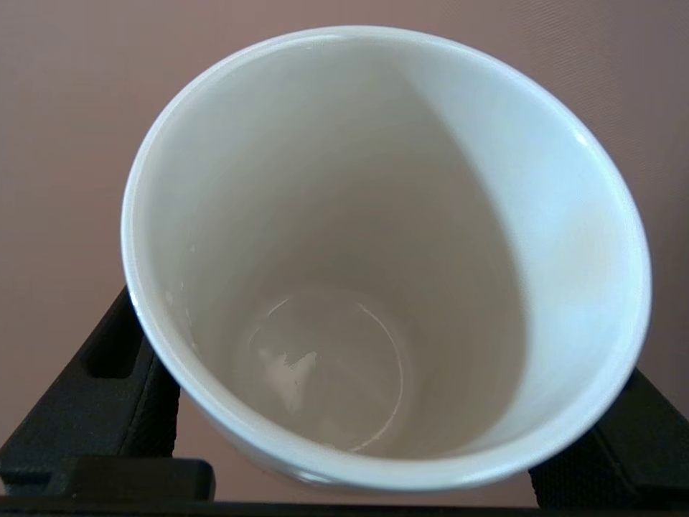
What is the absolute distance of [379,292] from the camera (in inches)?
6.15

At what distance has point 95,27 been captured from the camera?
26.4 centimetres

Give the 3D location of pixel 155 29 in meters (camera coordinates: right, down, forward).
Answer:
(-0.112, -0.136, 0.267)

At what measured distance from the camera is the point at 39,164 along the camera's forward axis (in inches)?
11.07

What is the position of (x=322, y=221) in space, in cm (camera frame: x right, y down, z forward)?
(-0.7, -1.1, 14.0)

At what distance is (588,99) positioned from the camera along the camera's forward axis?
28.6cm

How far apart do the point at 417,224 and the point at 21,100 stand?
0.279 m

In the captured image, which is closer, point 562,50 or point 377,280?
point 377,280

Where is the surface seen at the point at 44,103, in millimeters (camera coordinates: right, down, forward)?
(-188, -98, 275)

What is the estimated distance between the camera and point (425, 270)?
144 millimetres

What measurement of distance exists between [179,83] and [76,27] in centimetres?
6.7

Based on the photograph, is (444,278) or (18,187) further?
(18,187)

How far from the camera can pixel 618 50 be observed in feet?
0.939

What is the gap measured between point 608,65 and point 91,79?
1.014 ft

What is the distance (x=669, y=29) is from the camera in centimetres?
28.8

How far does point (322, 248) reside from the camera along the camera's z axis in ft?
0.493

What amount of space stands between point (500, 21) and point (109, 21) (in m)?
0.230

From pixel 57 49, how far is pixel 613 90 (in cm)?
33.0

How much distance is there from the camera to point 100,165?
28.3 centimetres

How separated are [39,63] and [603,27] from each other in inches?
13.28

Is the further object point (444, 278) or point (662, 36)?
point (662, 36)
